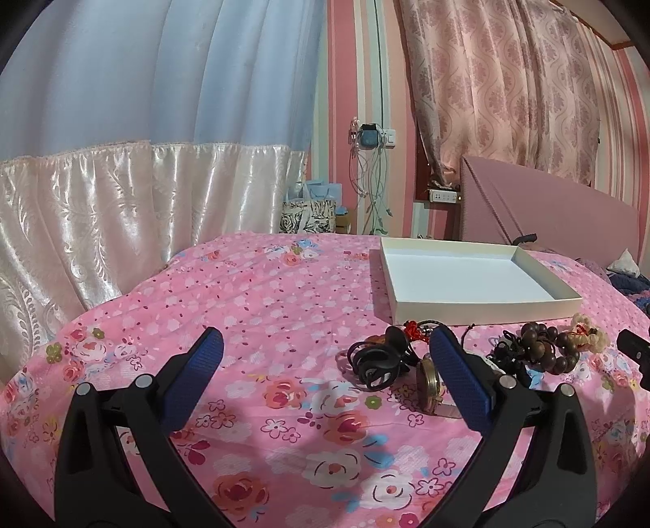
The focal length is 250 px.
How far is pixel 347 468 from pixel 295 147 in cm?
125.9

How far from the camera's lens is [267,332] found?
265mm

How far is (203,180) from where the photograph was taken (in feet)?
1.705

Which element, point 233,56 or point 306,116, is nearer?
point 233,56

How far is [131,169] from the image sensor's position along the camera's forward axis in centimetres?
28.3

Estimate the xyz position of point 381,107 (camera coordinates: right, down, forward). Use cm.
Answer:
(27.9, -74.2, 105.2)

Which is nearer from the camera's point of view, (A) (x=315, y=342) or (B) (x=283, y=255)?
(A) (x=315, y=342)

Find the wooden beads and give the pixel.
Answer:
[544,345]

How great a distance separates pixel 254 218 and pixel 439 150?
92.5cm

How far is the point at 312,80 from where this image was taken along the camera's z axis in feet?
3.335

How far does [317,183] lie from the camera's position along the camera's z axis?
1.185 meters

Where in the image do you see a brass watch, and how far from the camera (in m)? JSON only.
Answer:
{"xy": [431, 384], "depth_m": 0.155}

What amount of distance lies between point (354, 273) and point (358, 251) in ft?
0.346

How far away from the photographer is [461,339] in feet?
0.788

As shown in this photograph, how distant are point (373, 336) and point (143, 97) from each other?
48.3cm

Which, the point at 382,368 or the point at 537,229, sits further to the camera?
the point at 537,229

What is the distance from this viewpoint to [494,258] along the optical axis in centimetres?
45.0

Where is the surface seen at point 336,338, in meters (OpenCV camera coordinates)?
(0.013, 0.083, 0.257)

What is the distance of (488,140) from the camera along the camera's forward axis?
39.08 inches
